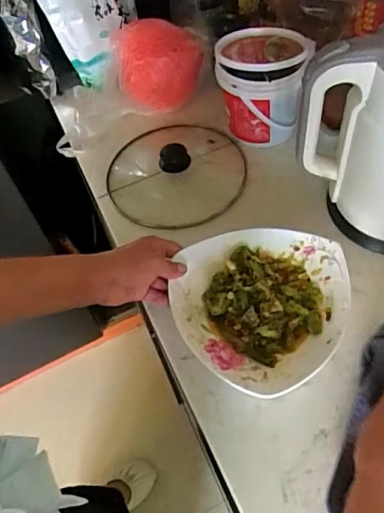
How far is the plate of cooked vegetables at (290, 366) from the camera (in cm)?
51.5
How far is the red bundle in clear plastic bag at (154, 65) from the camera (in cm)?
72.8
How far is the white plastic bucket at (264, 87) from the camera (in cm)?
68.0
